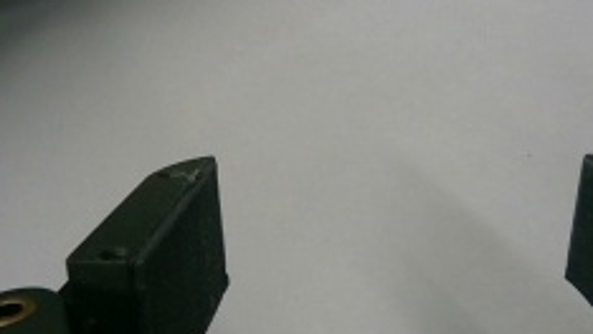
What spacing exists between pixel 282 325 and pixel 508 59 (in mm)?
131

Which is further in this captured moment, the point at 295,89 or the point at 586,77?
the point at 295,89

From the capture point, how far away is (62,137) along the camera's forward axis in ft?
0.88

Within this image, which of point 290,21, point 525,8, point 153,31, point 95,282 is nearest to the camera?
point 95,282

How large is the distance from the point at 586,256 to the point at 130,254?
0.08 metres

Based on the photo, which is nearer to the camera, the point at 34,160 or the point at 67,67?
the point at 34,160

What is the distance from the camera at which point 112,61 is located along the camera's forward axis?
290mm

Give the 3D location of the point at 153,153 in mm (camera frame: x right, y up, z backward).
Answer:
(-59, 6, -242)

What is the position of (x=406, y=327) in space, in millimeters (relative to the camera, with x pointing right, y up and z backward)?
(33, -49, -162)

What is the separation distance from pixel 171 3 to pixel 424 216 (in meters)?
0.19

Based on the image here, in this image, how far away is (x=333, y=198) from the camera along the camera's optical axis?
7.78 inches

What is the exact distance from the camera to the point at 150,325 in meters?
0.07

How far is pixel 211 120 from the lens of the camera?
242mm

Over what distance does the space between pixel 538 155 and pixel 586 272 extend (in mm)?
90

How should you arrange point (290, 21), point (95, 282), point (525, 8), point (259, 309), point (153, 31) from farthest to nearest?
point (153, 31) > point (290, 21) > point (525, 8) > point (259, 309) > point (95, 282)

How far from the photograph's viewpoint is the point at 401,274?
0.17 meters

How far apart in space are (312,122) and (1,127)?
0.542 feet

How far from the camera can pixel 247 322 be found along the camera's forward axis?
181 mm

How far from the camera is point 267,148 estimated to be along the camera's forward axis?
0.22 m

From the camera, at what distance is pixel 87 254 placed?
2.90 inches

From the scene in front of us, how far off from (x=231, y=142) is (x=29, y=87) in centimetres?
13.5

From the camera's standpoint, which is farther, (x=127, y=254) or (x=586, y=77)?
(x=586, y=77)

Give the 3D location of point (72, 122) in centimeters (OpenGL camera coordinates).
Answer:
(-10.4, 2.0, -27.3)
